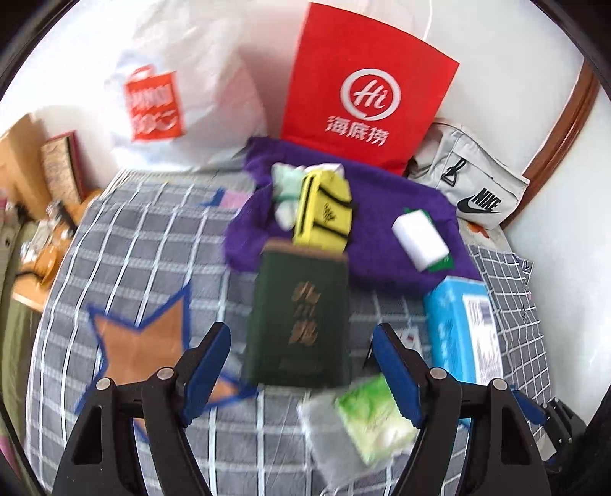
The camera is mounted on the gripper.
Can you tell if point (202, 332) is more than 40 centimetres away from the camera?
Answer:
No
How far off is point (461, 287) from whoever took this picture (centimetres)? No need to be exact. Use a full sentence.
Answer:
In this image, the depth of point (461, 287) is roughly 23 centimetres.
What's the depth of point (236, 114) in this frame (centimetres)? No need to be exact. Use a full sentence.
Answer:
The estimated depth of point (236, 114) from the camera is 24 centimetres.
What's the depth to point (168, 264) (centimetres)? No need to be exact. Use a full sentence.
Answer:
The distance from the camera to point (168, 264) is 23 centimetres.
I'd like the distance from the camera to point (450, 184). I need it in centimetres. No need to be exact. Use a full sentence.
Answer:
The z-distance from the camera to point (450, 184) is 36 centimetres.
